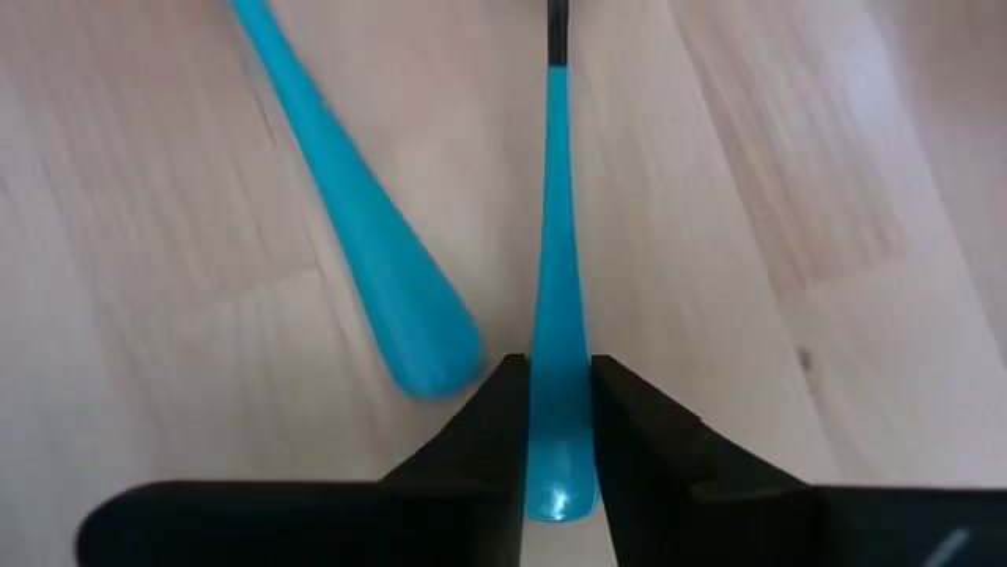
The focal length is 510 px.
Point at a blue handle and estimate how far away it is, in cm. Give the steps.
Pixel: (560, 490)
Opposite edges: (561, 66), (561, 520)
Apparent size = 520 - 66 = 454 px
True size: about 8.4 cm
Distance from the camera = focal length * true size / apparent size = 510 * 8.4 / 454 = 9.4 cm
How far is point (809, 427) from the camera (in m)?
0.10
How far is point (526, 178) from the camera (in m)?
0.09
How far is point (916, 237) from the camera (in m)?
0.10
